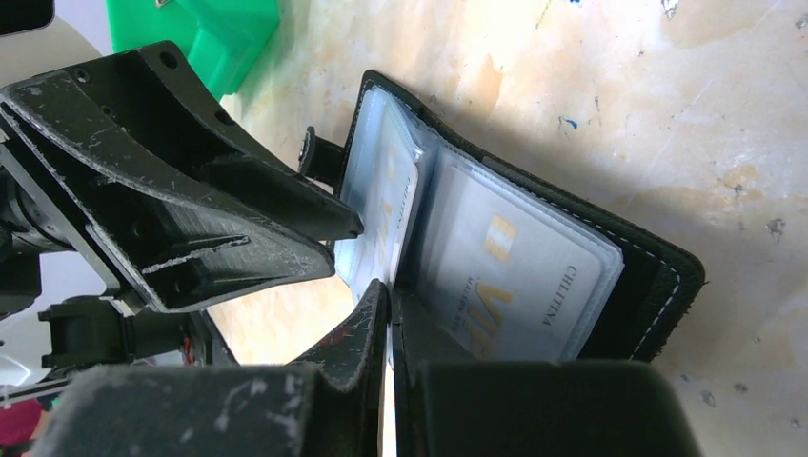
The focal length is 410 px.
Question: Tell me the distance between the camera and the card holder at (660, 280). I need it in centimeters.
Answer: 9.2 cm

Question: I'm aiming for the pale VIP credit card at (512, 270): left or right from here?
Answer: right

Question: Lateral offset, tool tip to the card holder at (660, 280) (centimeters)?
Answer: 6.1 cm right

